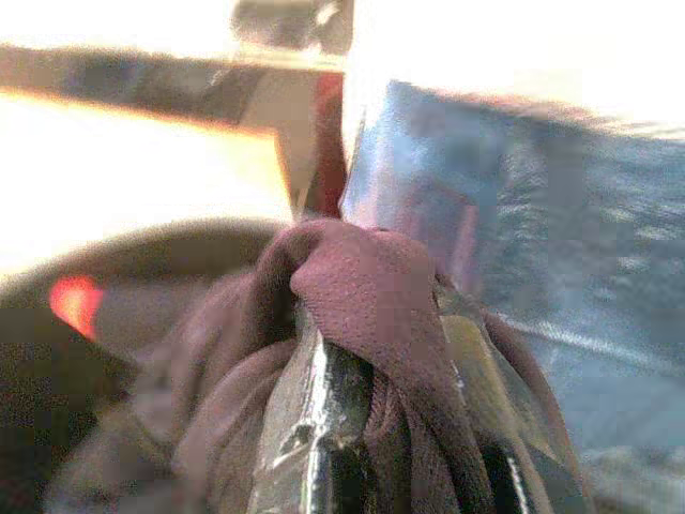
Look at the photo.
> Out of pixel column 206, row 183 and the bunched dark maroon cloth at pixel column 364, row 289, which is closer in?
The bunched dark maroon cloth at pixel column 364, row 289.
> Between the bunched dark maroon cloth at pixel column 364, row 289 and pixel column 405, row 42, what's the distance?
About 22.8 centimeters.
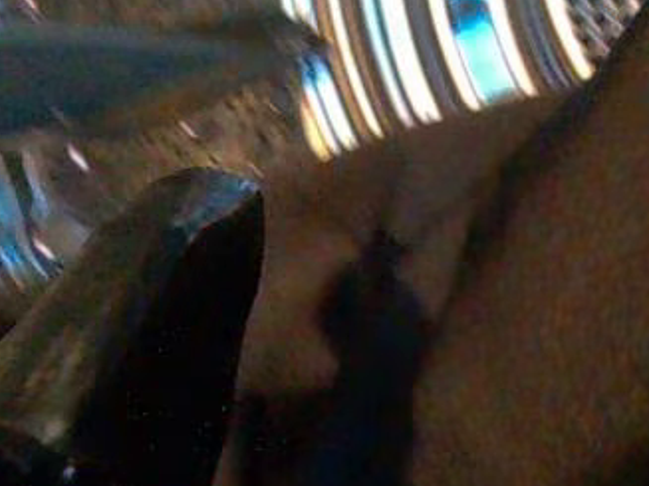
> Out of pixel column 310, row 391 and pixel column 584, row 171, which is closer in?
Pixel column 584, row 171.
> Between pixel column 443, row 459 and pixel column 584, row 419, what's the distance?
About 1.6 centimeters.
